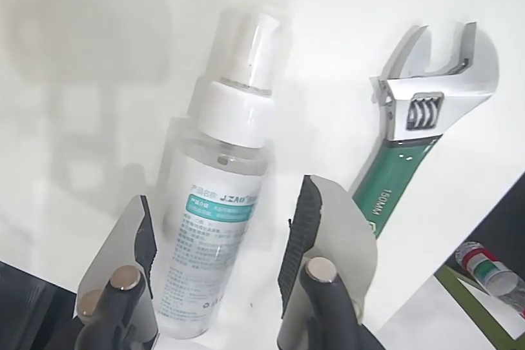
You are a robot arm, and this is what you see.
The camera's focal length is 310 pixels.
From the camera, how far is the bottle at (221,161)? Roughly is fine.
about 0.12 m
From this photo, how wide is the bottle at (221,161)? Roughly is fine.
about 0.04 m
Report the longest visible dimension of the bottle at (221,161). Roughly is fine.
about 0.14 m
